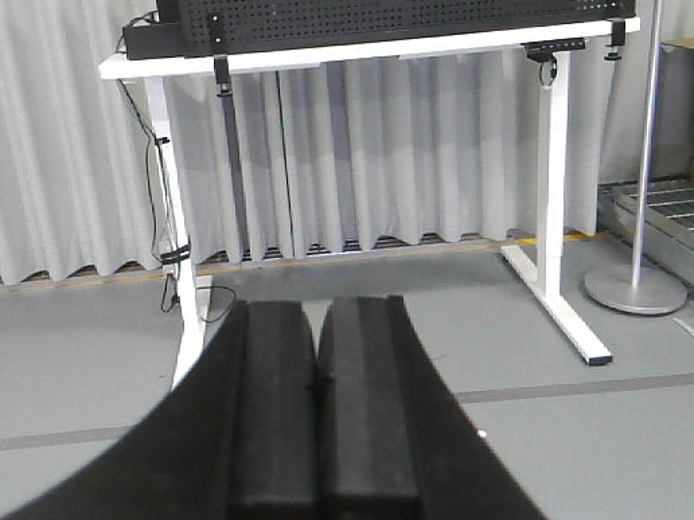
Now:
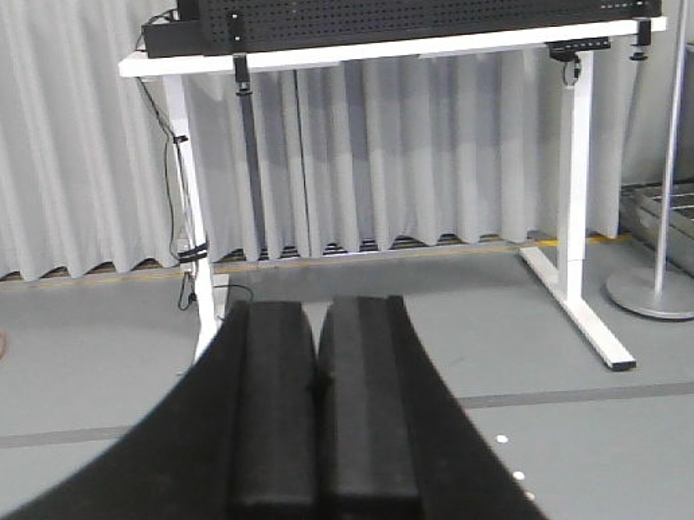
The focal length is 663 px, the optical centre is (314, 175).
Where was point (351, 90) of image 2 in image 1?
[333, 91]
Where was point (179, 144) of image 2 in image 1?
[161, 146]
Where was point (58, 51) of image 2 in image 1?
[38, 53]
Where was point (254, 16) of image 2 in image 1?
[235, 18]
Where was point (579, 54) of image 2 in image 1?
[555, 54]
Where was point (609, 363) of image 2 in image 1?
[587, 358]
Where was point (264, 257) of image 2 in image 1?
[247, 258]
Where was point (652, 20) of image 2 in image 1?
[627, 21]
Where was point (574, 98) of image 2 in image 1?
[552, 98]
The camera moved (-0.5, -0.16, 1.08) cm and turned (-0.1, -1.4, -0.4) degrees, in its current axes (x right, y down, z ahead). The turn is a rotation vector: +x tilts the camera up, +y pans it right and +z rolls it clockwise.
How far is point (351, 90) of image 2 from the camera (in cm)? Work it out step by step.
Match in image 1: (333, 91)
Lens distortion: small
Corrected for the turn = (333, 91) rotated by (0.1, 1.4, 0.4) degrees = (350, 90)
Parallax in x = 350 − 351 = -1 px, too small to triangulate
Depth by eye ≈ 215.0 cm
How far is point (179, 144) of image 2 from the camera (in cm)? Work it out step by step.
Match in image 1: (161, 146)
Lens distortion: small
Corrected for the turn = (161, 146) rotated by (0.1, 1.4, 0.4) degrees = (178, 144)
Parallax in x = 178 − 179 = -1 px, too small to triangulate
Depth by eye ≈ 169.2 cm
